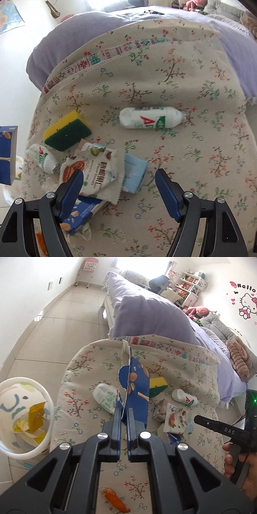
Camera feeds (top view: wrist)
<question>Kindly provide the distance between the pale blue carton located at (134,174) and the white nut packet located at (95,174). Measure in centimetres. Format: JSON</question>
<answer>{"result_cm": 5.4}</answer>
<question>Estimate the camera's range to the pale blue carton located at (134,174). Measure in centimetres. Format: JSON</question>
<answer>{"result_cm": 15.5}</answer>
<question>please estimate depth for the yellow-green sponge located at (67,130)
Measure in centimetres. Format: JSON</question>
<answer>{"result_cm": 19.9}</answer>
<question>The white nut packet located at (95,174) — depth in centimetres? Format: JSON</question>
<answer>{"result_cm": 15.1}</answer>
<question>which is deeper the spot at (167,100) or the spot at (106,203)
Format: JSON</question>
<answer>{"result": "spot at (167,100)"}</answer>
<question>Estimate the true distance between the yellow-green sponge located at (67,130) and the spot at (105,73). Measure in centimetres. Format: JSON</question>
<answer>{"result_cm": 12.0}</answer>
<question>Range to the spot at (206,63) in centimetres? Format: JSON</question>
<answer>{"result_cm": 19.3}</answer>
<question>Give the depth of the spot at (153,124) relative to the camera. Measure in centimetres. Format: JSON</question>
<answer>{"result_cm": 20.5}</answer>
